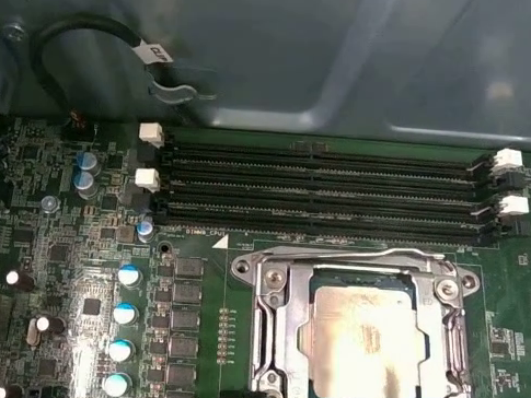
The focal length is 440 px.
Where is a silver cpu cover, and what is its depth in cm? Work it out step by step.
Pixel: (359, 343)
Edges: (252, 346), (466, 350)
Apparent span = sqrt((466 - 252)**2 + (350 - 346)**2) = 214 px
True span ~ 8.3 cm
Depth = focal length * true span / apparent span = 440 * 8.3 / 214 = 17.1 cm
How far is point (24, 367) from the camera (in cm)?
16.5
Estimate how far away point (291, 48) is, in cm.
15.1
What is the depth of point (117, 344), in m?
0.160
